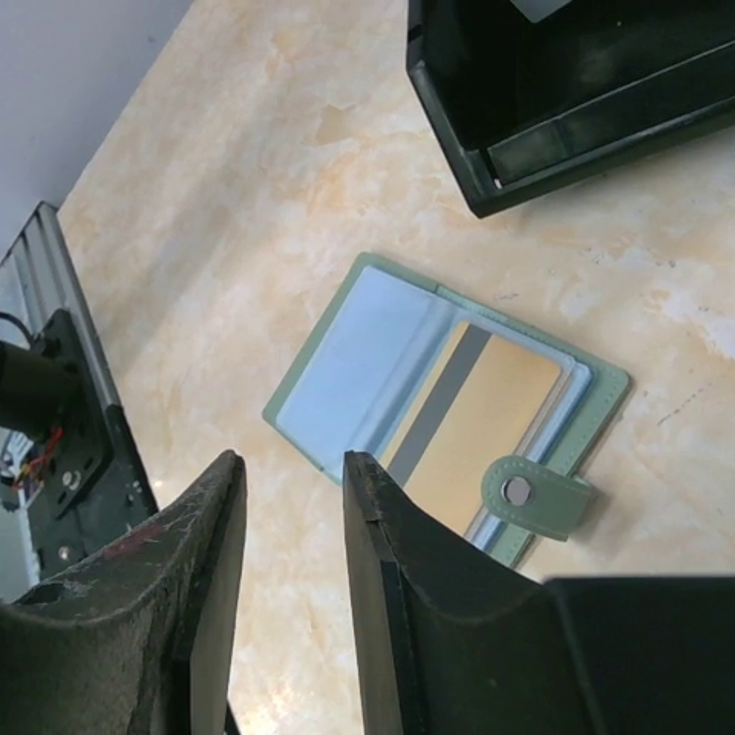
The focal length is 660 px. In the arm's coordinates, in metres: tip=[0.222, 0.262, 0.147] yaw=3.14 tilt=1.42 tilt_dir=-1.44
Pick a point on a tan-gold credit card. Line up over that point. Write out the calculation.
Tan-gold credit card: at (487, 386)
Spot straight below the gripper: (541, 564)
Offset right in the image: about -0.005 m
Offset up in the image: about 0.069 m
Image right, in the arm's axes = (cos(yaw), sin(yaw)) = (cos(3.14), sin(3.14)) = (-1.000, 0.002)
Image up, in the arm's axes = (-sin(yaw), cos(yaw)) = (-0.002, -1.000)
Move = offset right * image right + offset up * image up = -0.005 * (-1.000, 0.002) + 0.069 * (-0.002, -1.000) = (0.005, -0.069) m
New position = tip + move = (0.222, 0.262) + (0.005, -0.069) = (0.227, 0.193) m
Length of the move = sqrt(0.005^2 + (-0.069)^2) = 0.069 m
Lined up to begin with (within 0.02 m)? 0.069 >= 0.02, so no
